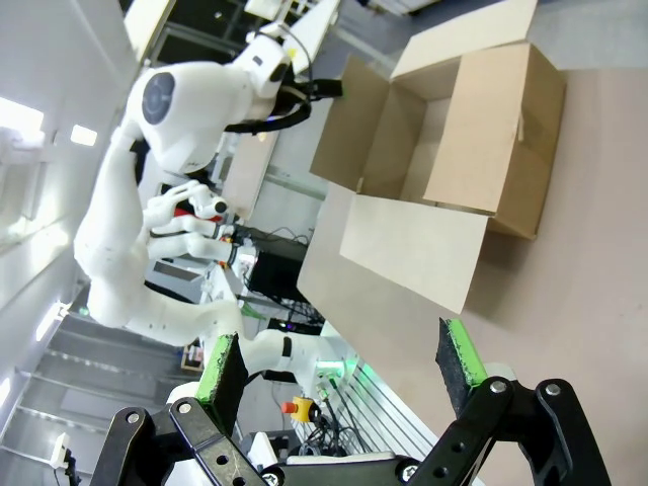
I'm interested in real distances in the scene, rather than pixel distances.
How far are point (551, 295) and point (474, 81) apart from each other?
312 millimetres

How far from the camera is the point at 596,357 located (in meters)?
0.326

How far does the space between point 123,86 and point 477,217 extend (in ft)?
17.773

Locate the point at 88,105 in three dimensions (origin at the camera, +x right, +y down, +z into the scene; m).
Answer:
(-2.596, -1.596, 3.271)

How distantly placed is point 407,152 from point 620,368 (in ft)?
1.864

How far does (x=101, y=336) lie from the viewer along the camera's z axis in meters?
4.287

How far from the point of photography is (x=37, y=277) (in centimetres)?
313.4

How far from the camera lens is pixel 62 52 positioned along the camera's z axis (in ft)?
6.916

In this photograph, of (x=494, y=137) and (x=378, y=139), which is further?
(x=378, y=139)

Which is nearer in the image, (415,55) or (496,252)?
(496,252)

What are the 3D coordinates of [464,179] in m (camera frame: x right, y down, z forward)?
(0.181, -0.092, 0.450)

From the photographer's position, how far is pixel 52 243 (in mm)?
3390

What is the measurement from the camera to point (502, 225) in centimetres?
42.2

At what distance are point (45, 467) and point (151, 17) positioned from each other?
5.490 metres

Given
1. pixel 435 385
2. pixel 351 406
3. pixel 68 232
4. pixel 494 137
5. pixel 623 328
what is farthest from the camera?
pixel 68 232

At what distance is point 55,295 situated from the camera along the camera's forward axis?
3.899 m

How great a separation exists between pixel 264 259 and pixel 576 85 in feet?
5.672

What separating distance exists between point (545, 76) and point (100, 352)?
506.7cm

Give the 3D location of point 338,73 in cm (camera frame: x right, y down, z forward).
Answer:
(14.8, -186.2, 358.2)

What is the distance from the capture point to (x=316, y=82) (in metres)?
0.541

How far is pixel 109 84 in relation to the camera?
3722 millimetres

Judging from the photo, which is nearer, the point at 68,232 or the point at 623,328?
the point at 623,328

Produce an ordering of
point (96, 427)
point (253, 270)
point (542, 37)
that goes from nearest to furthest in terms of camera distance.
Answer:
point (542, 37) < point (253, 270) < point (96, 427)
